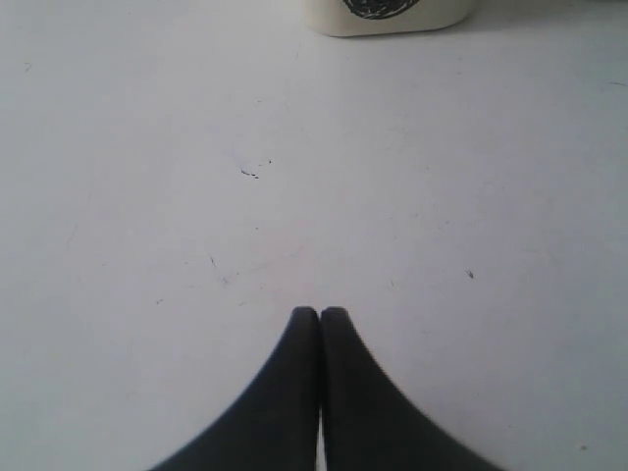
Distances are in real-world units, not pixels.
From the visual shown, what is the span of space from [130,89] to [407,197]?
245mm

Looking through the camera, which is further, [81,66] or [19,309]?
[81,66]

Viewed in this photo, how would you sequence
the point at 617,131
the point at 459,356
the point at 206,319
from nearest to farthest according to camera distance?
the point at 459,356 < the point at 206,319 < the point at 617,131

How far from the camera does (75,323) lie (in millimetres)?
250

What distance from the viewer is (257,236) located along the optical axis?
0.279m

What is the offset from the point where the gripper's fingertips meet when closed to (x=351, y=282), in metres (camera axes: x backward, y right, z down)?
(-0.134, 0.019, 0.004)

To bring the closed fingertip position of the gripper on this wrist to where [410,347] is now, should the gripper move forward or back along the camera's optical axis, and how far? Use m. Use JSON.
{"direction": "forward", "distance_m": 0.107}

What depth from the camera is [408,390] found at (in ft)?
0.701

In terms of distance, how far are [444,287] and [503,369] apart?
4.7 centimetres

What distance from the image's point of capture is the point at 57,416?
8.62 inches

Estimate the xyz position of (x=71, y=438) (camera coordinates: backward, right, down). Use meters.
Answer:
(-0.212, -0.105, 0.098)

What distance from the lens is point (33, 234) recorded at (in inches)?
11.58

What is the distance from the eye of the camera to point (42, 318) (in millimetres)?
254

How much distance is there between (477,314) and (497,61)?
8.94 inches

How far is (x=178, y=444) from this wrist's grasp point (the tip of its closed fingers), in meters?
0.124

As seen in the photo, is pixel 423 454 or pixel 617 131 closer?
pixel 423 454

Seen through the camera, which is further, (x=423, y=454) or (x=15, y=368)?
(x=15, y=368)

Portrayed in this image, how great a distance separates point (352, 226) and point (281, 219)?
1.69 inches

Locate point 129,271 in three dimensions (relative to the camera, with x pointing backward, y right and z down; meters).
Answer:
(-0.270, -0.102, 0.032)

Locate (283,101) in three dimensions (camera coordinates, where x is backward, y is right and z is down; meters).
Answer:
(-0.365, -0.022, -0.085)

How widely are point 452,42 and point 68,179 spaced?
31.1cm

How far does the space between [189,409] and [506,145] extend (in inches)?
9.60

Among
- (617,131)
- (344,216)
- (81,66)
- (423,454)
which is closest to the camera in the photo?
(423,454)

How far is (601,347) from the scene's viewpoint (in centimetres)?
22.1

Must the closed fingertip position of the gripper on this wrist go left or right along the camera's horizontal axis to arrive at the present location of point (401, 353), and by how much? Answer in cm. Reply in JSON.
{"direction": "right", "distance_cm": 4.0}

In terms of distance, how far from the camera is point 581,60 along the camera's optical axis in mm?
369

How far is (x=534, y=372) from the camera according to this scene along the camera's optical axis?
0.215 meters
